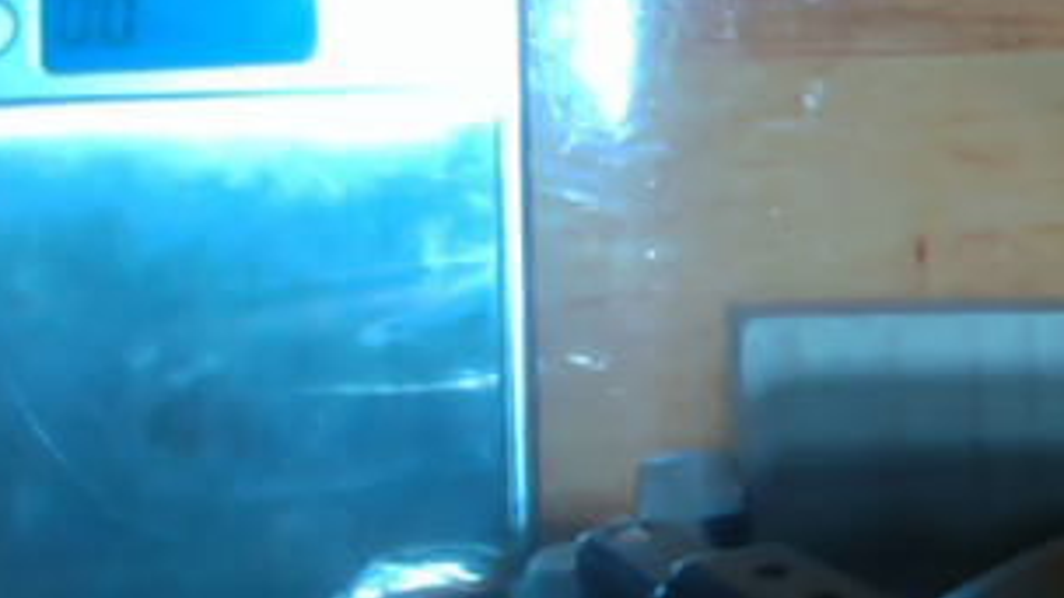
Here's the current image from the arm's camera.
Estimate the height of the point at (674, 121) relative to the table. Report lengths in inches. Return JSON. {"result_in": 0.0}
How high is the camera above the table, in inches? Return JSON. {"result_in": 10.1}
